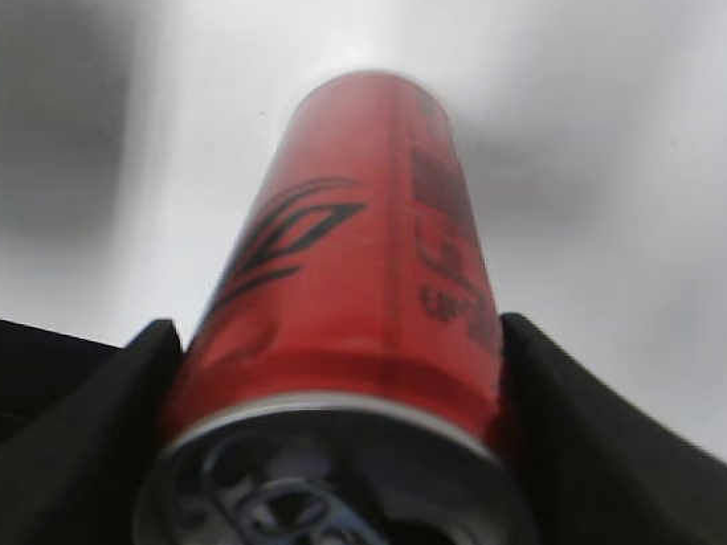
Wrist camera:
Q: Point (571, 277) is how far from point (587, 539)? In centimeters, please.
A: 15.4
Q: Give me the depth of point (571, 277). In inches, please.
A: 9.0
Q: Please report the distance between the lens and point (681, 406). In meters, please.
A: 0.257
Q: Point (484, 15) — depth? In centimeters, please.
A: 18.3
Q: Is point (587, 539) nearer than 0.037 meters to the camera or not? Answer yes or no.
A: no
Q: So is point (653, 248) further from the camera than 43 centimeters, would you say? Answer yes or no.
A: no
